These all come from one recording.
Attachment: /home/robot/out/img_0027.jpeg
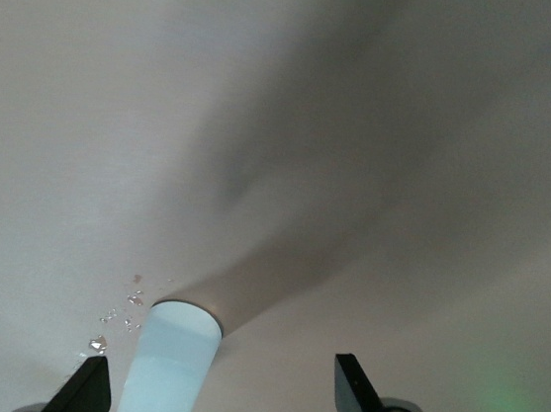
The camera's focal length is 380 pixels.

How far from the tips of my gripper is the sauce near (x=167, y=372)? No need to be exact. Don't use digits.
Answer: Thirteen centimetres
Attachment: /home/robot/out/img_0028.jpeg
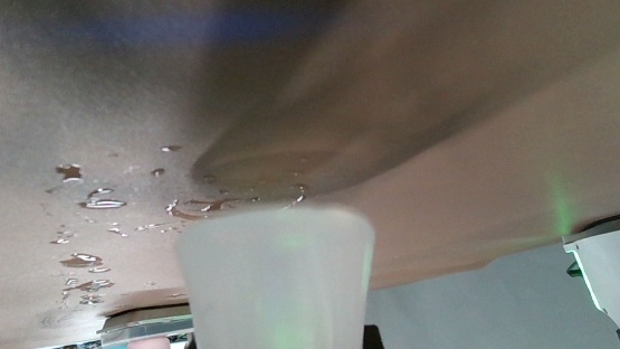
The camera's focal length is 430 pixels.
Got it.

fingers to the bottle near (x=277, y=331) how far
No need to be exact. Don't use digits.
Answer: Six centimetres
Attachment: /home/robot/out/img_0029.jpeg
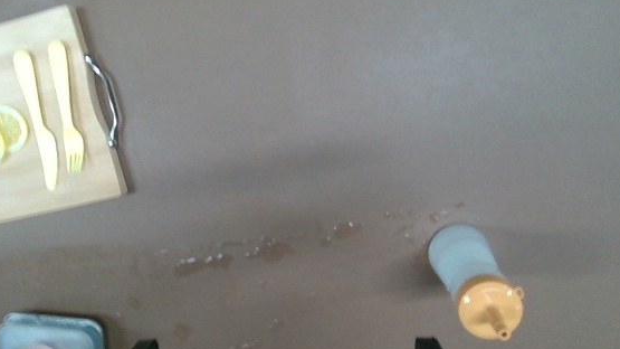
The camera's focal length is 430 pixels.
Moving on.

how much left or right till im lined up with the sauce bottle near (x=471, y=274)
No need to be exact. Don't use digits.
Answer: Right: fifteen centimetres
